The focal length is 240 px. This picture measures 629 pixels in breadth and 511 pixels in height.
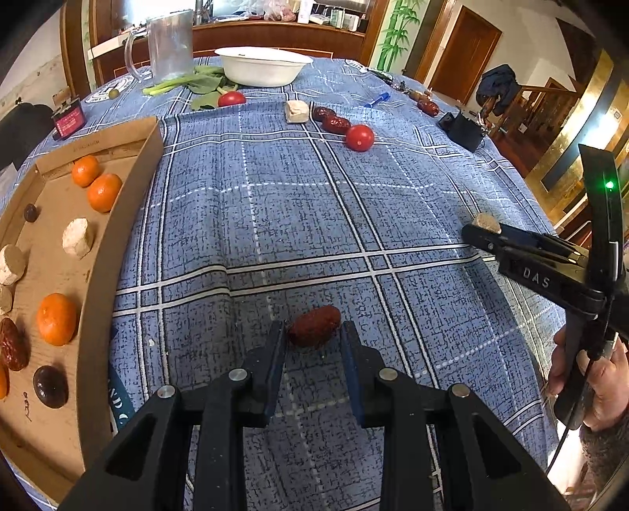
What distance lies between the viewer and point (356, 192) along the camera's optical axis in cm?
19.3

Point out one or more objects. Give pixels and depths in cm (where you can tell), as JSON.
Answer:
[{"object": "beige chunk", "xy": [296, 111], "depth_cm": 21.9}, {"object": "wrinkled red date", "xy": [315, 326], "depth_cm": 11.5}, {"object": "cardboard tray", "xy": [130, 204], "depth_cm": 13.0}, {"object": "clear jug", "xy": [171, 47]}, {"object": "white bowl", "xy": [262, 65], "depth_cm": 23.6}]

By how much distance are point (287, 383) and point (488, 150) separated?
0.452 m

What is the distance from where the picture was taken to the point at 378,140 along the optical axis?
0.247 metres

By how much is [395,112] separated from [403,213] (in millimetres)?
243

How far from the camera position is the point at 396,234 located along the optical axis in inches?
7.00

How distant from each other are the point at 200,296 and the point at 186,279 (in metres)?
0.016

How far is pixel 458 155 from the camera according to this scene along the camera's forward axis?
27.1cm

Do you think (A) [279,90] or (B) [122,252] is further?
(A) [279,90]

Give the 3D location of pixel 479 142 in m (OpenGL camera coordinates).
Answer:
(0.267, 0.198, -0.284)

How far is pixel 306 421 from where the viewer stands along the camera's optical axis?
105 millimetres

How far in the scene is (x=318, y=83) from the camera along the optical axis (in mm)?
323

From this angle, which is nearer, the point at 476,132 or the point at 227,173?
the point at 227,173

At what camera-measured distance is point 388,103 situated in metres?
0.329

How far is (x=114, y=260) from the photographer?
113mm

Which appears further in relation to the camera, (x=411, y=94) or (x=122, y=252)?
(x=411, y=94)

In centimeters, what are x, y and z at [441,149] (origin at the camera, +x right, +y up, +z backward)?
(17.4, 15.5, -26.7)

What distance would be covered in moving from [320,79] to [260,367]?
0.448 m
